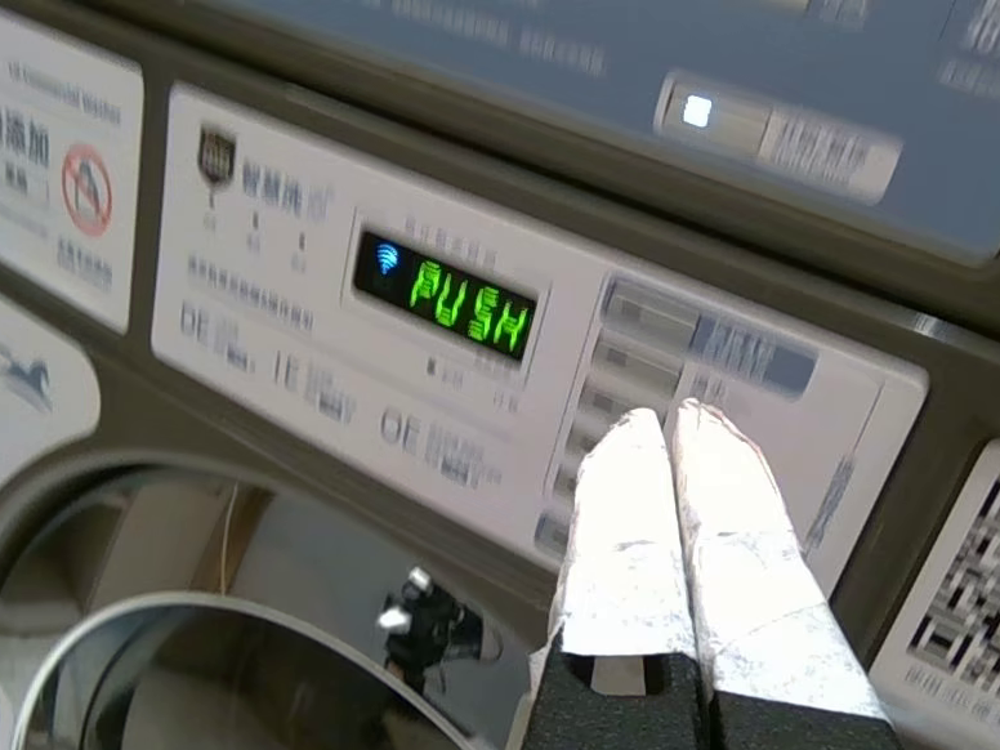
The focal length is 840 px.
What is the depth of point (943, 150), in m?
0.206
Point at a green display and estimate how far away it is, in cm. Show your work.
Position in the image: (478, 311)
Opposite edges: (431, 323), (454, 266)
Span in the image = √((454 − 431)² + (323 − 266)²) = 61 px
Actual span ≈ 2.1 cm
Distance = focal length × actual span ÷ span in the image = 840 × 2.1 ÷ 61 = 28.9 cm
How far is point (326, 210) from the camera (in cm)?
29.0
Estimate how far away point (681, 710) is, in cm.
7.8
